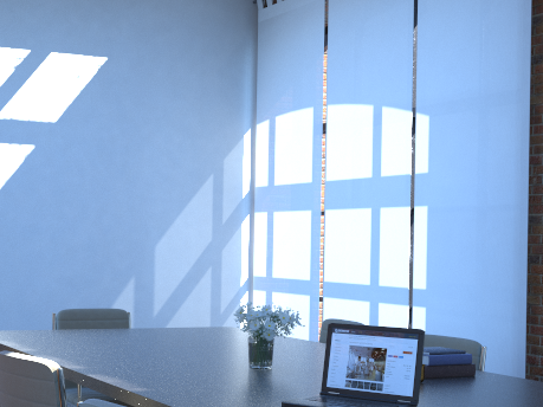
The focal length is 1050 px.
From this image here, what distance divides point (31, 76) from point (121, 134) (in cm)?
99

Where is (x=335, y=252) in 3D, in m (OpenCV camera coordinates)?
(0.54, 0.42, 8.99)

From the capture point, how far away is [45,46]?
9.38 m

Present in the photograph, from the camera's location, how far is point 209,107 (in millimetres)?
10182

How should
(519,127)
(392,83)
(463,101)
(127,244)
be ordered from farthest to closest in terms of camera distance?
1. (127,244)
2. (392,83)
3. (463,101)
4. (519,127)

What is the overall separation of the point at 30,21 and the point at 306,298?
3504mm

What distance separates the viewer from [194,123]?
1009cm

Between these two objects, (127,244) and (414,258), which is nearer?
(414,258)

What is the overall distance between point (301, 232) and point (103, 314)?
2.90m

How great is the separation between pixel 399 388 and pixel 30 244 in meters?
6.14

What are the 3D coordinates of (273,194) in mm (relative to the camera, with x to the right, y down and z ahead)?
(18, -83, 9953)

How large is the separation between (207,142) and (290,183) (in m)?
1.01

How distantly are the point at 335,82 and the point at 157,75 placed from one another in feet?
5.99

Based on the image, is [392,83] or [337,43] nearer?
[392,83]

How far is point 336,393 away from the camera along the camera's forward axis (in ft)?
13.3

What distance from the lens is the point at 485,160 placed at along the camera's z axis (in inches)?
291

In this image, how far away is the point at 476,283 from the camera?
7.41m

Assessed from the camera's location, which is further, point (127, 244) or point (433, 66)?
point (127, 244)

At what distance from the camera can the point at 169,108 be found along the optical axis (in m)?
9.97

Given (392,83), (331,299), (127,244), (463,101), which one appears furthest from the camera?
(127,244)

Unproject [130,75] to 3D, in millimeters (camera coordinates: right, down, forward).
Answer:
(-1320, -1202, 9783)

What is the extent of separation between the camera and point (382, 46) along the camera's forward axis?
8.50 meters

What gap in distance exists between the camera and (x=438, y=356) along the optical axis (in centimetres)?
460
